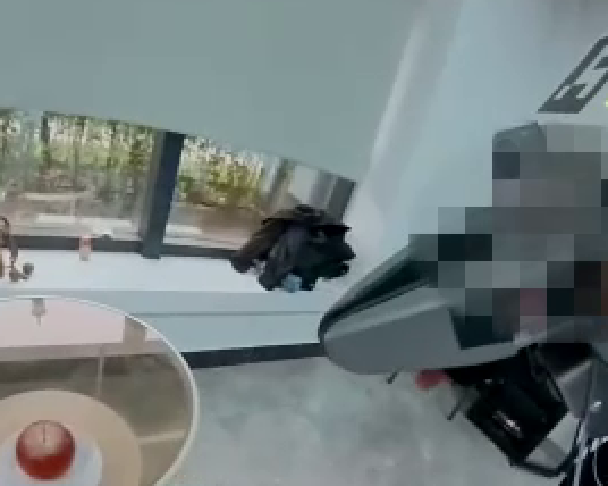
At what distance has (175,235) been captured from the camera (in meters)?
1.288

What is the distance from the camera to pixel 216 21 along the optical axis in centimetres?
102.8

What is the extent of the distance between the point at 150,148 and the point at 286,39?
2.036ft

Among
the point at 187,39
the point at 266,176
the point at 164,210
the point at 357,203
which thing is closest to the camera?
the point at 187,39

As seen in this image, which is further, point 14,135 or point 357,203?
point 357,203

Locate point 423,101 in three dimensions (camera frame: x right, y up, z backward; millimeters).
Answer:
(583, 689, -1698)

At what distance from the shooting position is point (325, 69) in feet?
4.472

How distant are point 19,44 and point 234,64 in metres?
0.658

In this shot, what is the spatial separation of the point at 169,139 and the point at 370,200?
3.359ft

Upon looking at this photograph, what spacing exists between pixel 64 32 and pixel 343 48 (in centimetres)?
100.6

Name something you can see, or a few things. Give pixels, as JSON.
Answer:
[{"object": "apple", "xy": [46, 441]}]

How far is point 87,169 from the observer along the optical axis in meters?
1.058

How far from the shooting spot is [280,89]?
1.272 m

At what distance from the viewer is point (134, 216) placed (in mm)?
1225

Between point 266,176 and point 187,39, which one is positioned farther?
point 266,176

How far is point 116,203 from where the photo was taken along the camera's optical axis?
45.95 inches

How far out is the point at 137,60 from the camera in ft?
3.014

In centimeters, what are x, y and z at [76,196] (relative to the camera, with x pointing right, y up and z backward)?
(-78.9, 20.3, -106.2)
